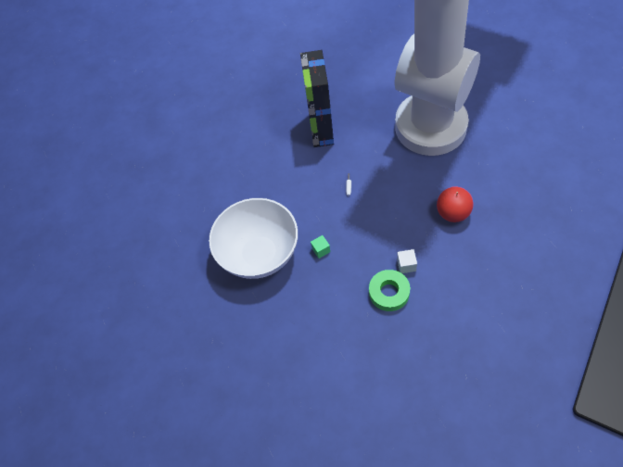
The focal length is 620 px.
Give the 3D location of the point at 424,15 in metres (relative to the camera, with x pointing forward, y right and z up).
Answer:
(0.932, 0.171, 0.331)

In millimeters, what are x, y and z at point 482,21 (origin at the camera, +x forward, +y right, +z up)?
(1368, 382, 473)

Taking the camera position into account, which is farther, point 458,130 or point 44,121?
point 44,121

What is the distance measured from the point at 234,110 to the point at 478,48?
1.789 feet

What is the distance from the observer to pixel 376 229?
1.128 meters

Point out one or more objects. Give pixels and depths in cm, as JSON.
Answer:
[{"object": "cube", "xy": [407, 261], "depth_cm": 105.7}, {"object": "box", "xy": [317, 97], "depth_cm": 111.1}]

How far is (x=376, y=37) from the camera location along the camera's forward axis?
1.373m

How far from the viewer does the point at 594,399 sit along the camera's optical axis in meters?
0.930

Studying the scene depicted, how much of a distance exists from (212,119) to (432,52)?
50.6 centimetres

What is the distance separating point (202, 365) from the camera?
1.029 metres

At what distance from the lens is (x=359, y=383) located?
0.989 m

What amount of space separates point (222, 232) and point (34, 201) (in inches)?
16.10

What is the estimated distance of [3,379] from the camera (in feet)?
3.443

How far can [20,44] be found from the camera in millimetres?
1466

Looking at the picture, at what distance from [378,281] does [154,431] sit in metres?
0.438

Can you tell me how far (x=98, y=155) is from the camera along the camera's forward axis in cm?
127.5
